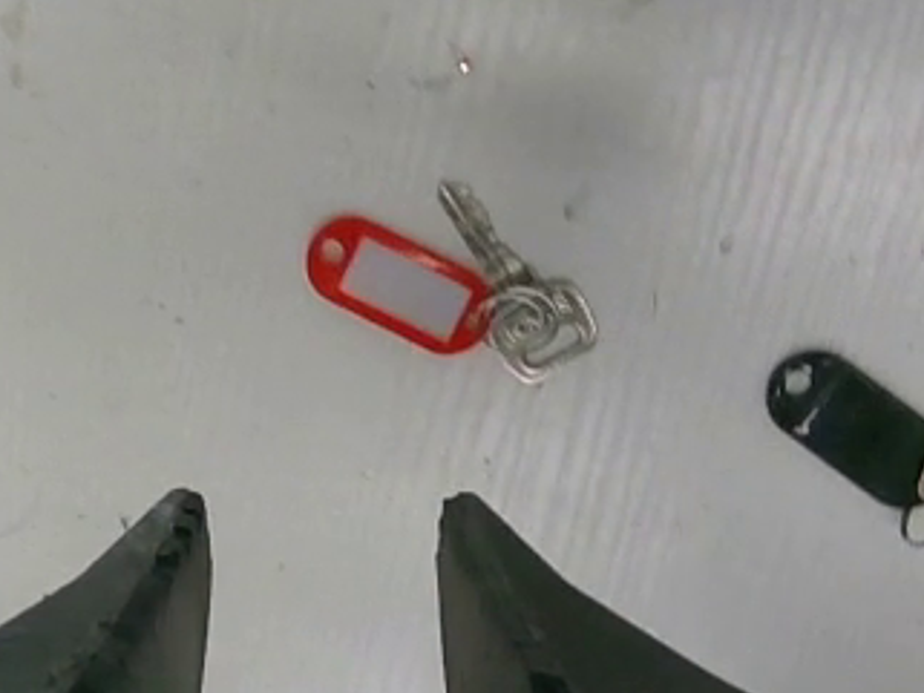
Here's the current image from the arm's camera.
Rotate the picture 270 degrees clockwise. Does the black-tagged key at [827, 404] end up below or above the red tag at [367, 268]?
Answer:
above
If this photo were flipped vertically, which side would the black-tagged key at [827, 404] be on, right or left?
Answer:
right
